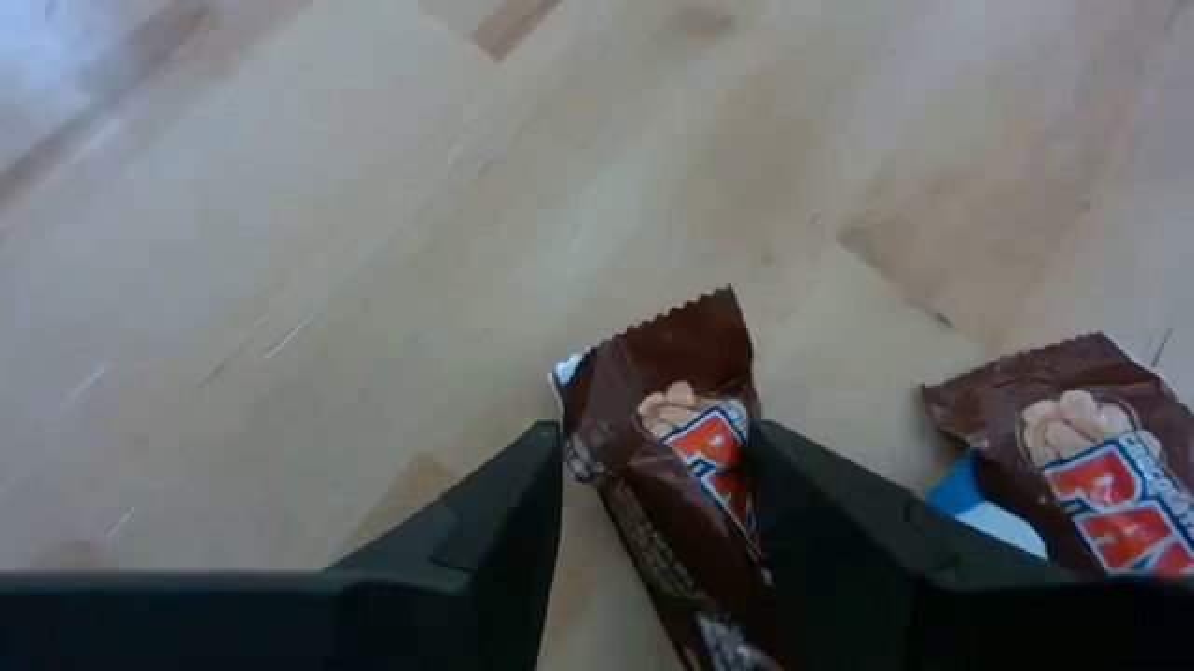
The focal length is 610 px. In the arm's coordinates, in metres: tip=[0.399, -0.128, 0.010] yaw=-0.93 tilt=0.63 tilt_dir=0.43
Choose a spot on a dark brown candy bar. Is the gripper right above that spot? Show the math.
Dark brown candy bar: at (1075, 420)
Spot straight below the gripper: (658, 446)
Gap right in the picture ≈ 0.080 m
Gap up in the picture ≈ 0.005 m
Picture right, in the arm's axes = (cos(yaw), sin(yaw)) = (cos(-0.93), sin(-0.93)) = (0.598, -0.802)
Picture up, in the arm's axes = (-sin(yaw), cos(yaw)) = (0.802, 0.598)
Move = gap right × picture right + gap up × picture up = 0.080 × (0.598, -0.802) + 0.005 × (0.802, 0.598) = (0.052, -0.061) m
Goal = tip + move = (0.399, -0.128) + (0.052, -0.061) = (0.451, -0.189) m
Length of the move = √(0.052² + (-0.061)²) = 0.080 m
Lined up (within 0.02 m)? 0.080 ≥ 0.02, so no
